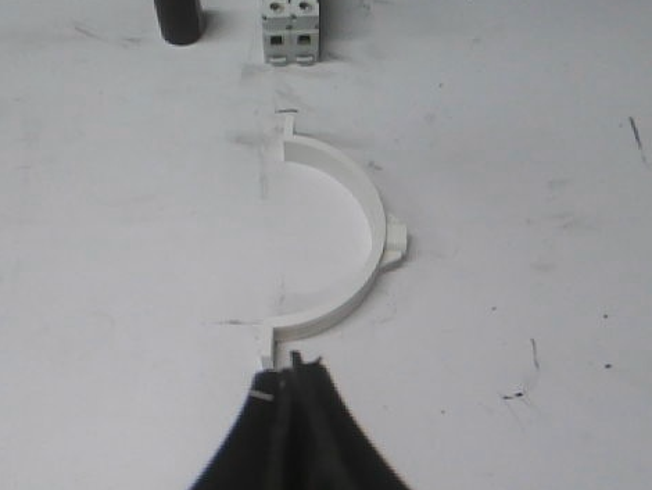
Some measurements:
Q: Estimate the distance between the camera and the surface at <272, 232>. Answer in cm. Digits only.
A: 38.6
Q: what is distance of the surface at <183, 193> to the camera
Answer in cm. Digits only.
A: 39.8
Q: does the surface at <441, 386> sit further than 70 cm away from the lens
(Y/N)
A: N
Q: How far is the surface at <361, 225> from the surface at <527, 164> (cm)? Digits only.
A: 10.7
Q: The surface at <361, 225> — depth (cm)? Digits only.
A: 39.0
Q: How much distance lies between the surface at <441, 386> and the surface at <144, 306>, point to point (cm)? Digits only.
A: 15.9
